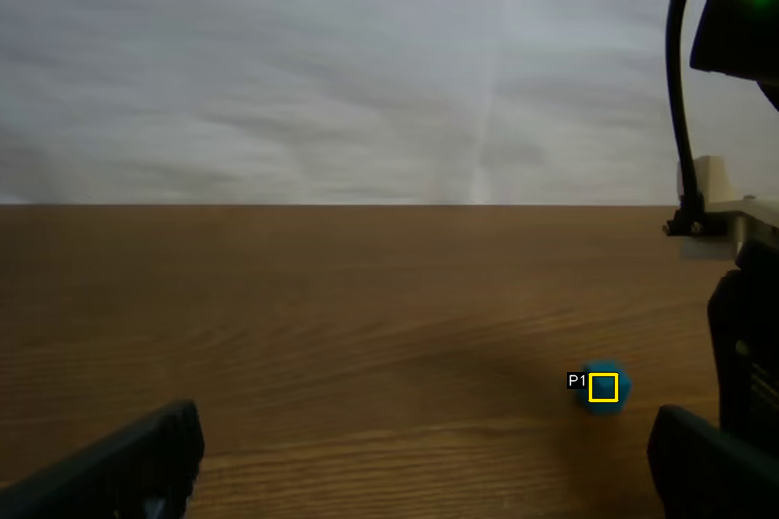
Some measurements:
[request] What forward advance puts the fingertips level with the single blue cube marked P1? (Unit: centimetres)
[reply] 20.1
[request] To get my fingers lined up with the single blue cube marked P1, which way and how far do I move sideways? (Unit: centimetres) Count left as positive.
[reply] -12.1
